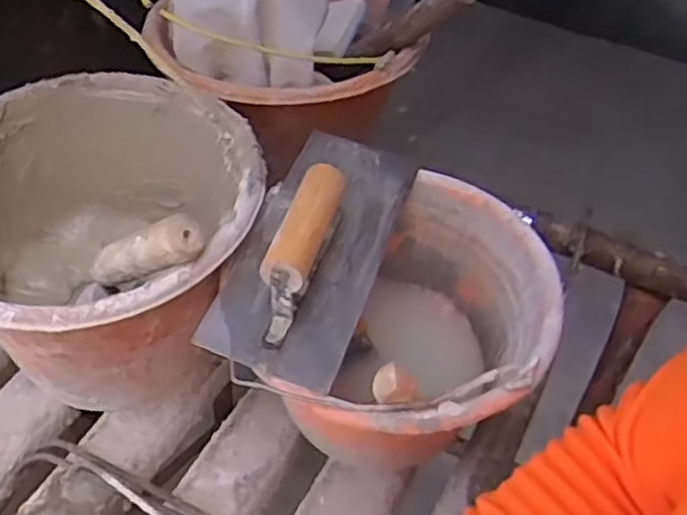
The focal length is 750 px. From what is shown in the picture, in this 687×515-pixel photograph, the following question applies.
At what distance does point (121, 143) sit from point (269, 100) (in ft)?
0.50

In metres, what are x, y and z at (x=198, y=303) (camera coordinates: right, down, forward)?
(-0.113, 0.036, 0.580)

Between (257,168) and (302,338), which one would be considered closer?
(302,338)

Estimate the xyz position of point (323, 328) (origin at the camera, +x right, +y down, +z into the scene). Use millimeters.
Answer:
(-14, 50, 524)

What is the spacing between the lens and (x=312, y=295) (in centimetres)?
53.6

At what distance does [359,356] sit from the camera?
0.64m

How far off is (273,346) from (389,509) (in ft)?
0.65

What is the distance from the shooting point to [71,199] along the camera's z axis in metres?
0.71

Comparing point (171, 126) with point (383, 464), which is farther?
point (171, 126)

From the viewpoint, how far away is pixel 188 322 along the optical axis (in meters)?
0.59

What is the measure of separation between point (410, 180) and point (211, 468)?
29.2 cm

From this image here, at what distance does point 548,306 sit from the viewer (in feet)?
1.81

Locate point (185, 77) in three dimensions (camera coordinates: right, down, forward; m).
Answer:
(-0.143, -0.163, 0.671)

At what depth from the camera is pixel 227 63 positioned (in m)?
0.67

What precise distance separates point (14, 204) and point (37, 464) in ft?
0.78

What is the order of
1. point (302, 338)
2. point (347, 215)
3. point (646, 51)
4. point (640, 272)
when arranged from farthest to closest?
1. point (646, 51)
2. point (640, 272)
3. point (347, 215)
4. point (302, 338)

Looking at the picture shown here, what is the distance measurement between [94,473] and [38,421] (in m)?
0.07

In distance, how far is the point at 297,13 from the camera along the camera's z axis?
65.5 centimetres

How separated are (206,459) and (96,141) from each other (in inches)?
12.09

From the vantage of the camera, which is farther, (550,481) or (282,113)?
(282,113)

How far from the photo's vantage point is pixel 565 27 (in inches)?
100.04

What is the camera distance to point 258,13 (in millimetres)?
629

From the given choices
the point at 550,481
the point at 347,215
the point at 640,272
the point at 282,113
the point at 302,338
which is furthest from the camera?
the point at 640,272
